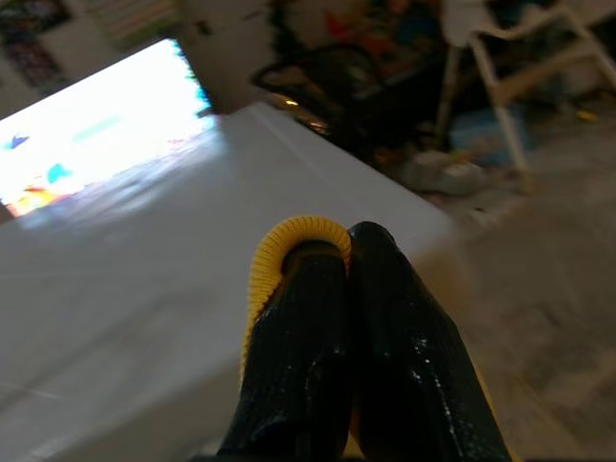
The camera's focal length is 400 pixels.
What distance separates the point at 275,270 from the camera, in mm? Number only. 78
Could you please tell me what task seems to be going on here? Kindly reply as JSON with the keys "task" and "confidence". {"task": "holding a yellow ribbed item in a black gripper near a pale tabletop", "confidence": "low"}
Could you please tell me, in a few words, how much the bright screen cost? Sorry, the photo can't tell that.
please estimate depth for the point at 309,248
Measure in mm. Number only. 81
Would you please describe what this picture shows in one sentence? A black gripper with a yellow ribbed item at its tips is seen in front of a pale tabletop, with a bright screen on the left and a dim, cluttered room behind.
